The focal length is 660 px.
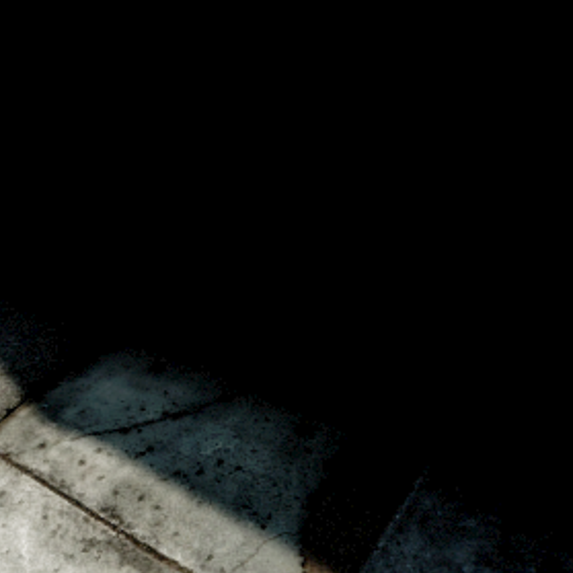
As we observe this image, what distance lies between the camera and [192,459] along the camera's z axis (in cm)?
330

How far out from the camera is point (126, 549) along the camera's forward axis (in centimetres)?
286

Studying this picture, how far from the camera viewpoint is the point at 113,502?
3077 mm

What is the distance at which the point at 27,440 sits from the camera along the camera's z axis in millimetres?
3431

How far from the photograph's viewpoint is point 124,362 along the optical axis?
3961mm

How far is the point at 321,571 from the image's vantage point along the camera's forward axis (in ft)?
9.11

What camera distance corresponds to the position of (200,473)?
322 cm

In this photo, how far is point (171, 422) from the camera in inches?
139
